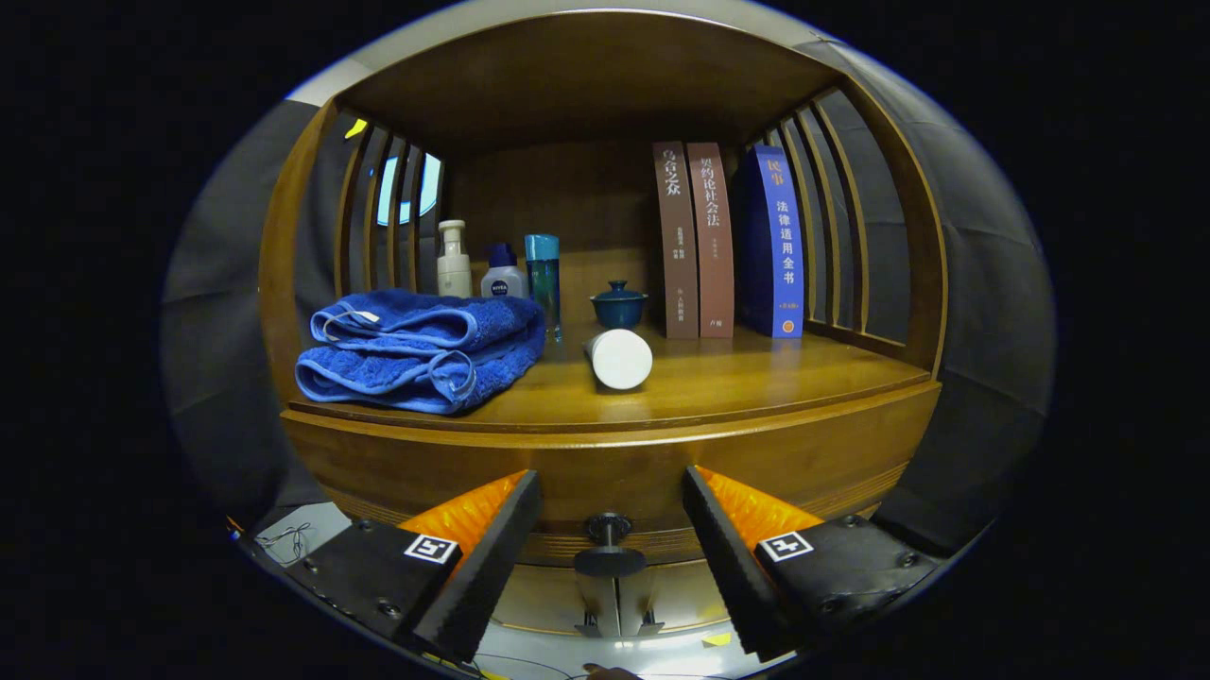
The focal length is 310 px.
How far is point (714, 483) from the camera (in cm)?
11.8
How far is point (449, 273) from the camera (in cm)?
32.4
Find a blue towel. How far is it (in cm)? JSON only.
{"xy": [422, 352], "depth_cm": 15.8}
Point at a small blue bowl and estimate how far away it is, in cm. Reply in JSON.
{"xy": [619, 303], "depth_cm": 35.3}
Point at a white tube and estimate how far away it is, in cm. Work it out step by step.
Position in the image: (619, 352)
Edge pixels: (594, 370), (648, 346)
Span in pixels = √((648 − 594)² + (370 − 346)²) = 59 px
Actual span ≈ 3.5 cm
Distance from the camera = focal length × actual span ÷ span in pixels = 310 × 3.5 ÷ 59 = 18.4 cm
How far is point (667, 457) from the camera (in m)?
0.13
